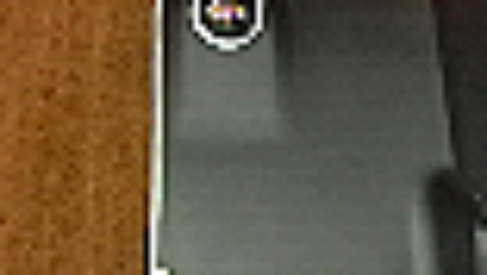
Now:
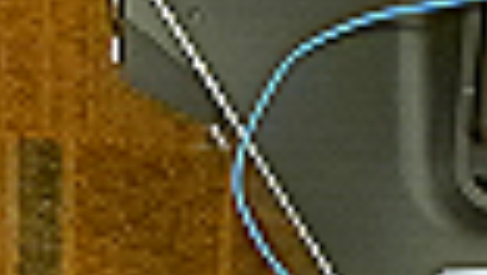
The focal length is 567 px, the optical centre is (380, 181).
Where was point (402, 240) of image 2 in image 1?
out of view
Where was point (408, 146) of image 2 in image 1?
out of view
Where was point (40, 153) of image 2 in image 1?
out of view
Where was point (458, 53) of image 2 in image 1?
out of view
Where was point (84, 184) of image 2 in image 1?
out of view
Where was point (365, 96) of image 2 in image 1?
out of view
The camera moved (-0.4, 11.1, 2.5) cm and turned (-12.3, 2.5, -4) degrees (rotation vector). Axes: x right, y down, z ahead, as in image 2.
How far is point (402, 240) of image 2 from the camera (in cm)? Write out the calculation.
Same point in image 1: out of view, so can't triangulate
Estimated depth ≈ 42.4 cm
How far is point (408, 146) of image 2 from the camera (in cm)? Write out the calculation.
Same point in image 1: out of view, so can't triangulate
Estimated depth ≈ 40.8 cm
